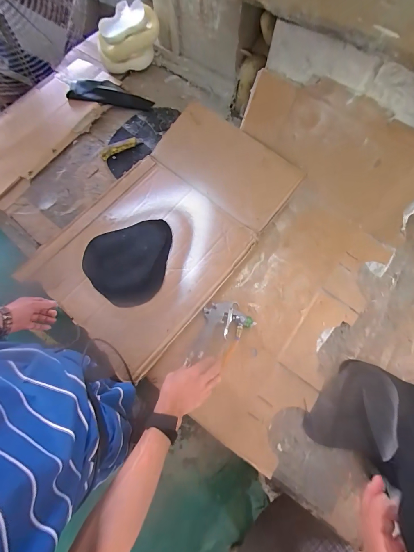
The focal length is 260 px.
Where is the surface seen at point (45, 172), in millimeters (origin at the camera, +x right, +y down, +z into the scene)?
(-531, -341, 852)

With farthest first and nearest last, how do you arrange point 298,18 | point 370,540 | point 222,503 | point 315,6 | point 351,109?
1. point 222,503
2. point 315,6
3. point 351,109
4. point 298,18
5. point 370,540

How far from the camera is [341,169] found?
77.3 centimetres

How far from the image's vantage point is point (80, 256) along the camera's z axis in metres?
0.771

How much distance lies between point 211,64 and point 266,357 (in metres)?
0.999

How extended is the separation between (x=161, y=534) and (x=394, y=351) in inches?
50.10

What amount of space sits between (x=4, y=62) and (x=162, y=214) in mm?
959

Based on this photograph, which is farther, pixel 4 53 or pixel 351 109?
pixel 4 53

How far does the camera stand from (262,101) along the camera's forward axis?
762mm

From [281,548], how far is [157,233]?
3.069 ft

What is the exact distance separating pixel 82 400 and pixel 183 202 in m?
0.597

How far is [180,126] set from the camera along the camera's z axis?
0.894 meters

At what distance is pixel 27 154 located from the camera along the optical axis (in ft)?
2.854

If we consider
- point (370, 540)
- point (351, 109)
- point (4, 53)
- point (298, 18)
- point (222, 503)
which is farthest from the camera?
point (222, 503)

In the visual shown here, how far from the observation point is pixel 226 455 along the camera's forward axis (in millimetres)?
1289

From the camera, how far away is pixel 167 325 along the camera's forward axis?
0.702 meters

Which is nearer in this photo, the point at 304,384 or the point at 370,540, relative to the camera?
the point at 370,540

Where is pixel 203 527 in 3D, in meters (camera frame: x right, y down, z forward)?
(-0.018, 1.157, 1.190)

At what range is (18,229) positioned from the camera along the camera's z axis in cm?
83.1

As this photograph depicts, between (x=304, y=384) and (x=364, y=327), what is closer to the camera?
(x=304, y=384)

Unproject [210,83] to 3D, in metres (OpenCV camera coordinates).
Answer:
(0.013, -0.701, 0.943)

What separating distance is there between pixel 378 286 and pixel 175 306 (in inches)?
23.91

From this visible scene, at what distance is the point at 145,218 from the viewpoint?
0.806 meters
